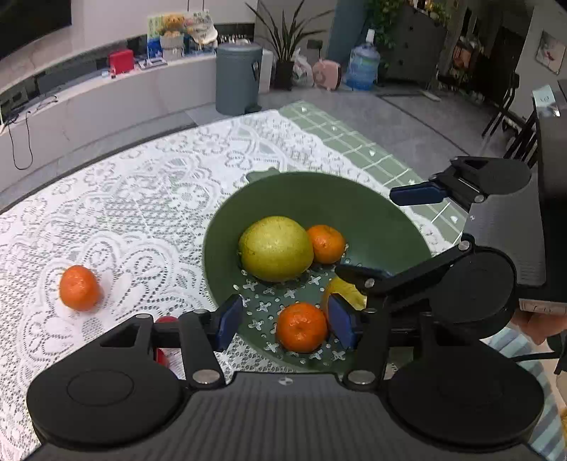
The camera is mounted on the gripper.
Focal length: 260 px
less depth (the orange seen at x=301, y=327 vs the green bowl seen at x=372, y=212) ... orange
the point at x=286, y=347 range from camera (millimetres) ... 208
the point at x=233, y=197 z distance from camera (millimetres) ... 228
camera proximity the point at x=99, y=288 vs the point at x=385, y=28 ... point at x=99, y=288
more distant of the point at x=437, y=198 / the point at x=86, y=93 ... point at x=86, y=93
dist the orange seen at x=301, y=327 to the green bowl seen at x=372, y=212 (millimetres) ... 141
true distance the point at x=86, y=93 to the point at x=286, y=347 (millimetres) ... 1453
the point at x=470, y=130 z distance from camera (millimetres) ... 2016
